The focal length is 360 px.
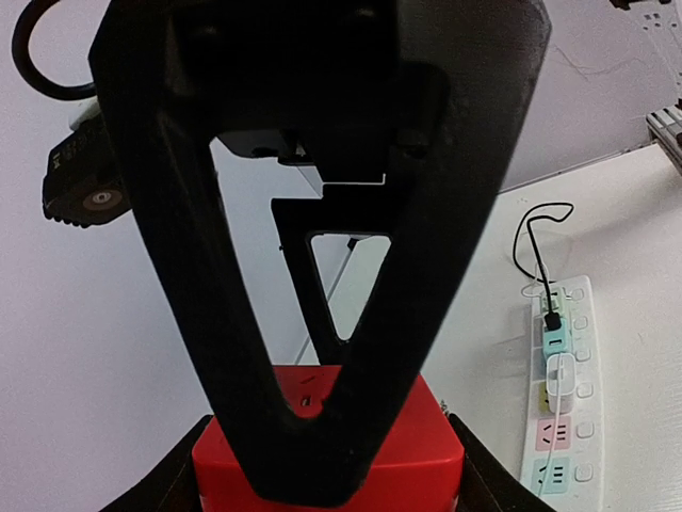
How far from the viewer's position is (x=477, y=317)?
1.570 ft

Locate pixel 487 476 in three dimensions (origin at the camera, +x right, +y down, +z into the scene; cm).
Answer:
(3.3, 4.7, 6.1)

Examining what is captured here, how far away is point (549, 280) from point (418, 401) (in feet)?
1.454

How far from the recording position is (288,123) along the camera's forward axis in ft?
0.171

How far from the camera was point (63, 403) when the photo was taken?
364 millimetres

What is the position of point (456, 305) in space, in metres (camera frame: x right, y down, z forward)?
(0.190, 0.085, 0.523)

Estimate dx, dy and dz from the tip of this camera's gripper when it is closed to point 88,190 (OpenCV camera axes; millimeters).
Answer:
(-81, -73, 10)

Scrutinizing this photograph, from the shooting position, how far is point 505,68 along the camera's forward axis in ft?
0.124

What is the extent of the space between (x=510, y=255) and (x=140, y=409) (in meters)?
0.607

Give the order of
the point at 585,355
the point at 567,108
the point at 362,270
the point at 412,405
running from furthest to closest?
the point at 362,270
the point at 567,108
the point at 585,355
the point at 412,405

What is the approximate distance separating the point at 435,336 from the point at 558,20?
0.672m

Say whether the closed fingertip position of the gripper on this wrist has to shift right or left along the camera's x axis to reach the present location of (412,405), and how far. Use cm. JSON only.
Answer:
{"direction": "right", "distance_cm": 2.2}

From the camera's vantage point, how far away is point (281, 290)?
717mm

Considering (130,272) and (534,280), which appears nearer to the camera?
(534,280)

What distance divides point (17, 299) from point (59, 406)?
0.153 metres

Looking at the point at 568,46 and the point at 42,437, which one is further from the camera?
the point at 568,46

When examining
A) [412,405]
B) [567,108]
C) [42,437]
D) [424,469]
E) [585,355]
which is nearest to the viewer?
[424,469]

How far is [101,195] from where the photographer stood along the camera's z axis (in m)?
0.110

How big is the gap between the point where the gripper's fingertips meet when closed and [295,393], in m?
0.016

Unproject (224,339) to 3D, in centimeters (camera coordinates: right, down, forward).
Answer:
(-1.5, 1.3, 4.9)

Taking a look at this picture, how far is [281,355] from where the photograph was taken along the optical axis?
67.2cm

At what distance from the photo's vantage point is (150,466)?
0.425 metres

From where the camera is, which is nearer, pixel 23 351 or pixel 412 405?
pixel 412 405

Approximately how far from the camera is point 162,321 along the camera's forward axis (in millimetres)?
515

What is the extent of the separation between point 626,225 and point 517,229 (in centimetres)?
18.9

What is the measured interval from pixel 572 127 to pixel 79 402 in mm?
924

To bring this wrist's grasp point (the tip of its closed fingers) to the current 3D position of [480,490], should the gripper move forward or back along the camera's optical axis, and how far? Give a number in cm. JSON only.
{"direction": "back", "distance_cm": 3.4}
